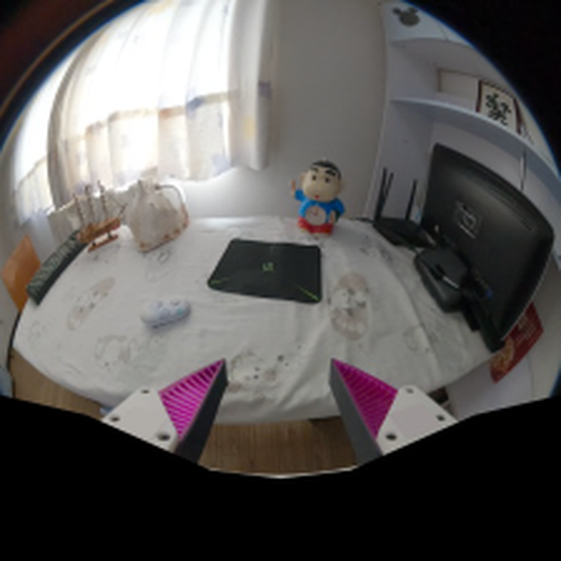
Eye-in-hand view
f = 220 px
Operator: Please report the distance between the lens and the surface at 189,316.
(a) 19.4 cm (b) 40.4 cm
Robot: b
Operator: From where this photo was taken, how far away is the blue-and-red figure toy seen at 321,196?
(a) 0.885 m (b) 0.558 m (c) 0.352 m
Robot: b
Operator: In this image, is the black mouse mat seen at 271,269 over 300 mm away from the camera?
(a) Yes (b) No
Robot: a
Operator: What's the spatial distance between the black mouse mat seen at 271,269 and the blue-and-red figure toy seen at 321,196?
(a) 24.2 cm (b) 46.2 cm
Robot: a
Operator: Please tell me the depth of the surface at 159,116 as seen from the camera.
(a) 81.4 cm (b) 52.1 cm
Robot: b
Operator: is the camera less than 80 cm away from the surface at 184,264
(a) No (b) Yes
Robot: b
